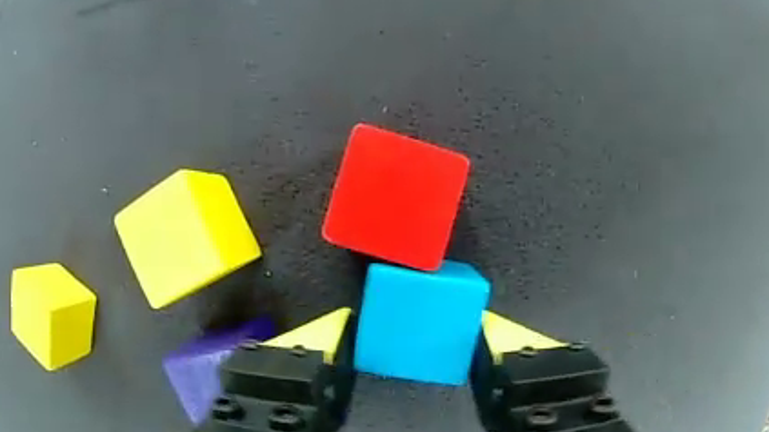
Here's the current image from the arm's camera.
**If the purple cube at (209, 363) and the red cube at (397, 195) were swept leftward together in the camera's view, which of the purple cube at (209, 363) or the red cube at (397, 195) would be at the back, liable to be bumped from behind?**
The red cube.

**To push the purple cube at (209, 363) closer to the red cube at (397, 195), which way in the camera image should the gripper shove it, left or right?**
Right.

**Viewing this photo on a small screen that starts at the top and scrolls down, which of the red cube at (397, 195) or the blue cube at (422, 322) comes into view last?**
The blue cube.

